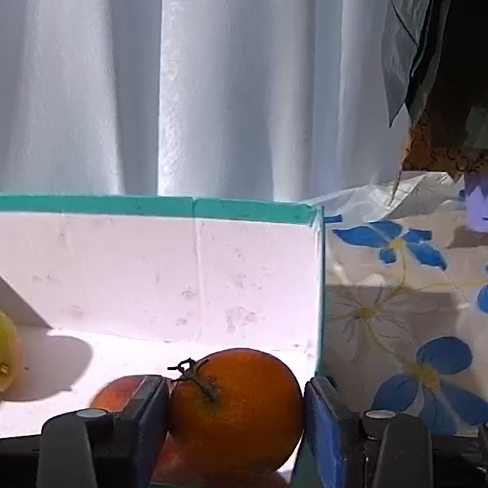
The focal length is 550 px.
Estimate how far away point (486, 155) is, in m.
0.363
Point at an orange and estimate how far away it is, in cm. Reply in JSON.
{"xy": [236, 415], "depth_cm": 11.8}
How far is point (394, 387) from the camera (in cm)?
32.3
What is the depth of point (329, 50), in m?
0.486
